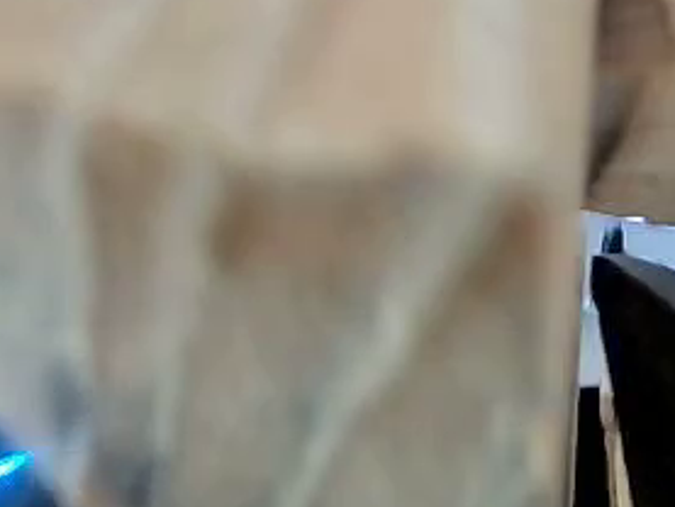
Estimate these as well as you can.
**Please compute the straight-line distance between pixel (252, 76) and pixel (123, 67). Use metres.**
0.009

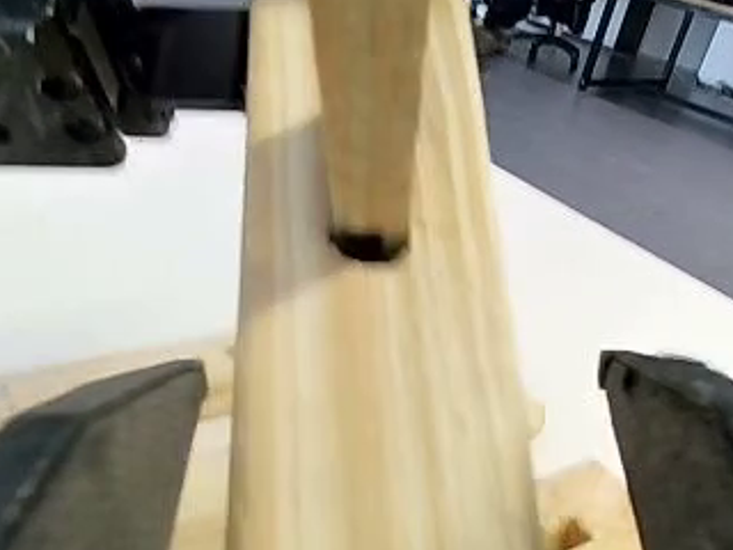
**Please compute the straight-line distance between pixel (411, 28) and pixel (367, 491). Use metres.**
0.056

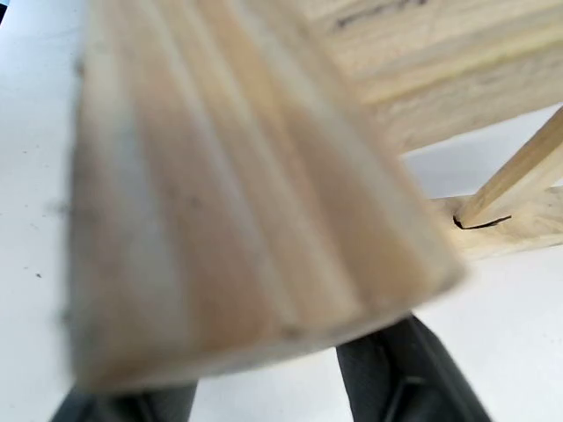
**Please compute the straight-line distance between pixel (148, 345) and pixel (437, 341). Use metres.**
0.068

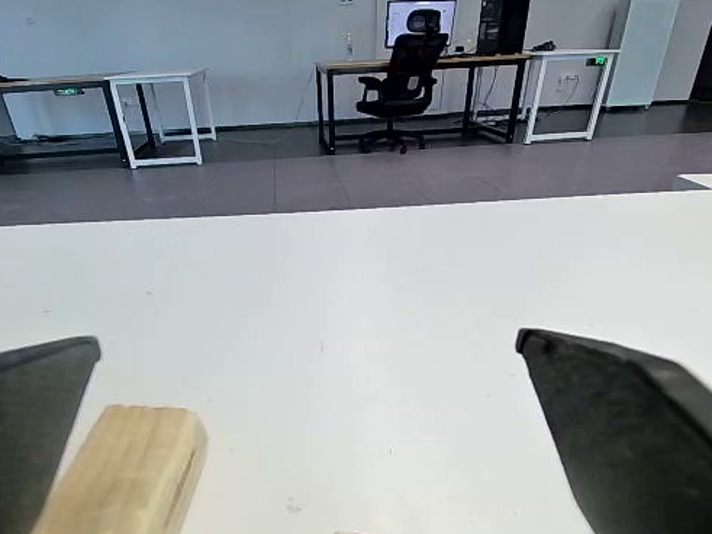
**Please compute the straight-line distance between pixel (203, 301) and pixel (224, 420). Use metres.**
0.107

